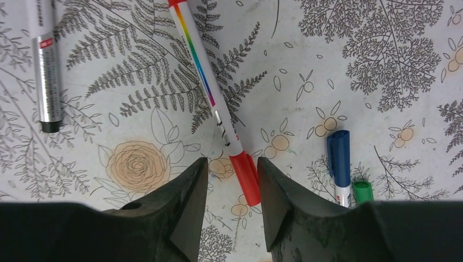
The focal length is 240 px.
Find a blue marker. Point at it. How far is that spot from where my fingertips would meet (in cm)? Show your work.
Where the fingertips would meet: at (232, 162), depth ≈ 14.9 cm
Blue marker: at (338, 146), depth ≈ 15.8 cm
Forward = object depth - fingertip depth = 15.8 - 14.9 = 0.9 cm
Right of the fingertips ≈ 7.1 cm
Down from the fingertips ≈ -1.0 cm
Straight-line distance = √(forward² + right² + down²) = √(0.9² + 7.1² + (-1.0)²) = 7.2 cm
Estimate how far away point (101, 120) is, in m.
0.147
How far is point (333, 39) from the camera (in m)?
0.144
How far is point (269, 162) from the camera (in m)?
0.132
